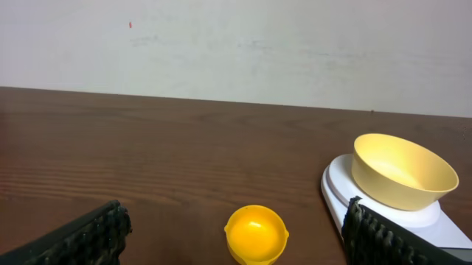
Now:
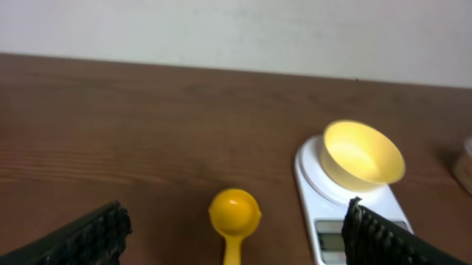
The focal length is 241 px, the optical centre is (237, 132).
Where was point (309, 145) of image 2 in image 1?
[336, 162]
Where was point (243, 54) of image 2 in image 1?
[255, 86]
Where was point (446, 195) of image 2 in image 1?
out of view
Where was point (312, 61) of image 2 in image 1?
[324, 93]
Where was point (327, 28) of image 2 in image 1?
[336, 60]
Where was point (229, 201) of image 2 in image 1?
[250, 218]
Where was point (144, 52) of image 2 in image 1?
[158, 86]
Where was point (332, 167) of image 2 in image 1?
[365, 177]
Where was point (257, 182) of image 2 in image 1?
[280, 204]
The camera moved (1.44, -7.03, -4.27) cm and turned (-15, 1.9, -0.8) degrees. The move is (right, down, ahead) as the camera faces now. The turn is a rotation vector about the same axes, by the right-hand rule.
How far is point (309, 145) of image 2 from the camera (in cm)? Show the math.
Match in image 1: (336, 162)
Lens distortion: small
Corrected for the turn = (336, 162) rotated by (15, -1.9, 0.8) degrees = (327, 100)
Parallax in y = 100 - 145 = -45 px
Pixels from centre = 100 - 132 = -32 px
Depth = (focal length × move down - pixels from centre × move ahead) / parallax = (241 × (-7.03) - (-32) × (-4.27)) / (-45) = (-1694.23 - 136.64) / (-45) = -1830.87 / (-45) = 40.7 cm
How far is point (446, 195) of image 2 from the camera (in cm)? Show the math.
Match in image 1: out of view, so can't triangulate
Depth ≈ 41.8 cm
